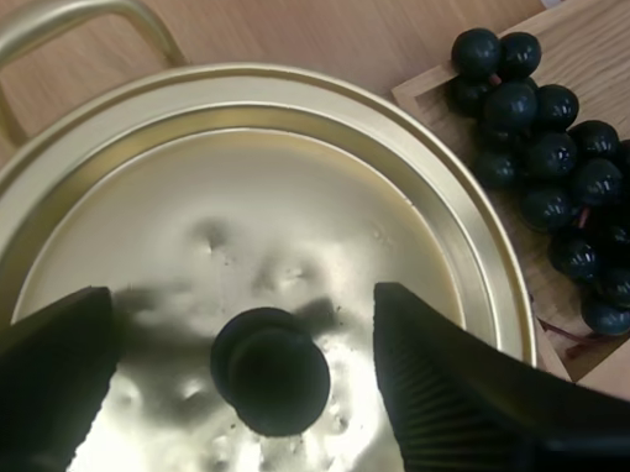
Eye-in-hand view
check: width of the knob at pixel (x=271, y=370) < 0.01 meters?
no
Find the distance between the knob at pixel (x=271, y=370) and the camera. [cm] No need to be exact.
11 centimeters
